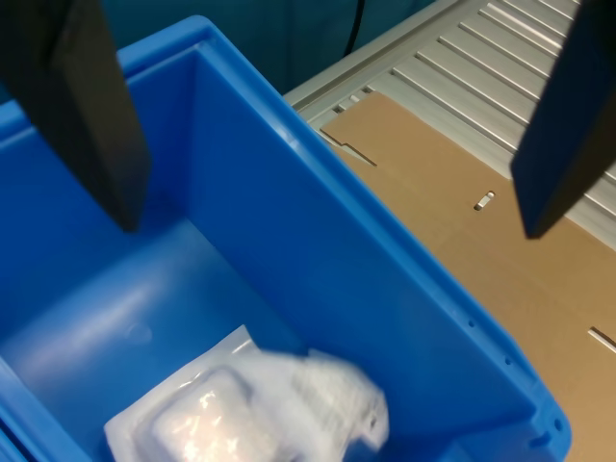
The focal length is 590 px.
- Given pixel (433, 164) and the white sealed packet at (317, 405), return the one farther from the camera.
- pixel (433, 164)
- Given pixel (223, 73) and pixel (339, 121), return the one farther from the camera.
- pixel (339, 121)
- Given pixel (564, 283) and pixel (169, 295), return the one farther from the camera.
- pixel (564, 283)
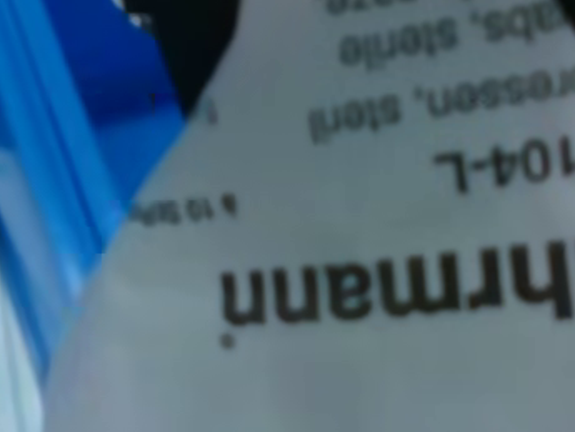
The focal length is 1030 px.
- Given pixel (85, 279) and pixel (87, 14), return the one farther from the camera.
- pixel (87, 14)
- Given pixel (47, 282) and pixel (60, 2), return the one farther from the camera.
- pixel (60, 2)
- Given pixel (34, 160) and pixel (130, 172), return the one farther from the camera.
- pixel (130, 172)
